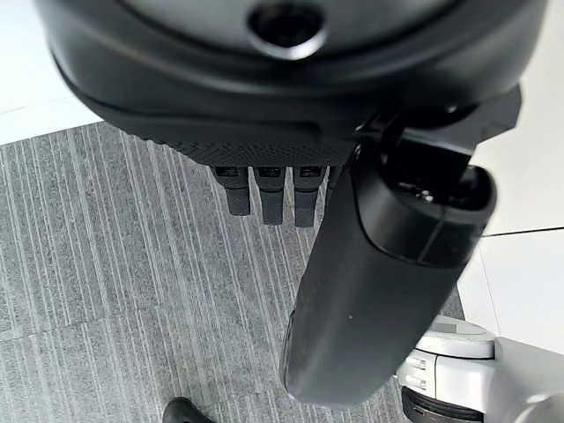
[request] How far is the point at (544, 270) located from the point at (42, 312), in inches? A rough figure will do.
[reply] 34 inches
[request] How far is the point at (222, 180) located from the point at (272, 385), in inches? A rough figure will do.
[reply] 22 inches
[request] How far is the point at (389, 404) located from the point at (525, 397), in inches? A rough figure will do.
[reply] 20 inches
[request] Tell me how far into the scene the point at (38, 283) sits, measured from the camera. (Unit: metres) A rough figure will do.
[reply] 0.53 metres
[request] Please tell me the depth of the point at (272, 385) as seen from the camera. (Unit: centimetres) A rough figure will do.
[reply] 56 centimetres
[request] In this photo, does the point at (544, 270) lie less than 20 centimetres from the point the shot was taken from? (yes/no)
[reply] no
